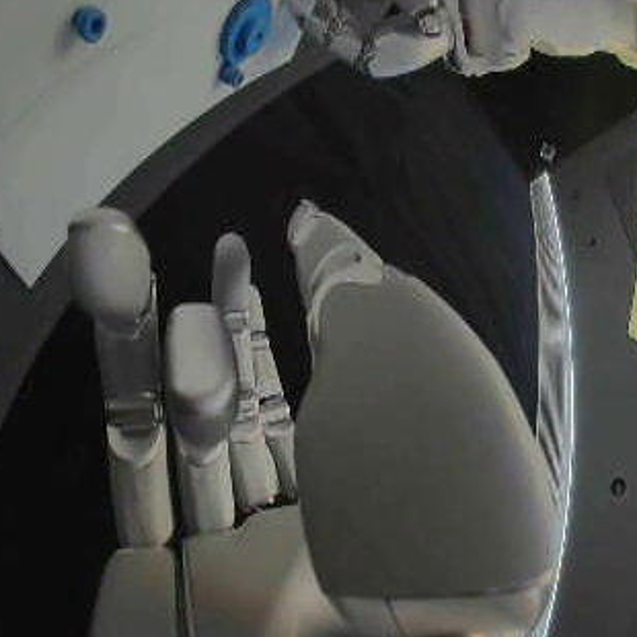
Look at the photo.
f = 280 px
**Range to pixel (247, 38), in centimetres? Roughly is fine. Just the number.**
21

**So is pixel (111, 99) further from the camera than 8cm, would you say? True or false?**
true

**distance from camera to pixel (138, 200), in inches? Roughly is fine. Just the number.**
10

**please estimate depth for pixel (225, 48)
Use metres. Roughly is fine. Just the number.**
0.20

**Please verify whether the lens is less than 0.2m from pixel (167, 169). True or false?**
false

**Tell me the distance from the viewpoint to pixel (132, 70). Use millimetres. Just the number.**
137

